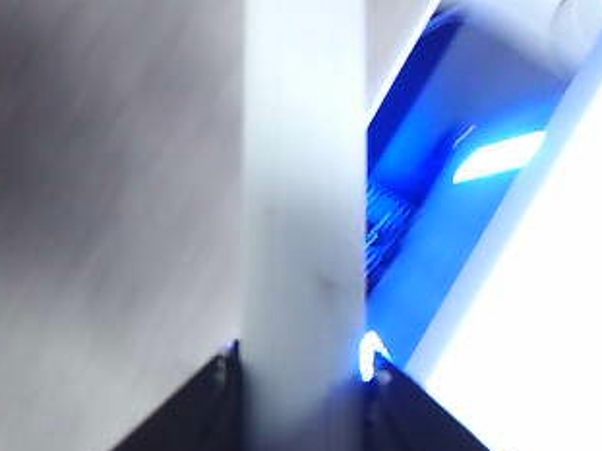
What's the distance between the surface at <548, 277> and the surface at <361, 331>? 0.168 m
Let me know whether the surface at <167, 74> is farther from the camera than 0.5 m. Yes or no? No
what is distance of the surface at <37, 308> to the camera 0.221 m
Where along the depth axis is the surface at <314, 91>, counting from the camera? 0.115 m
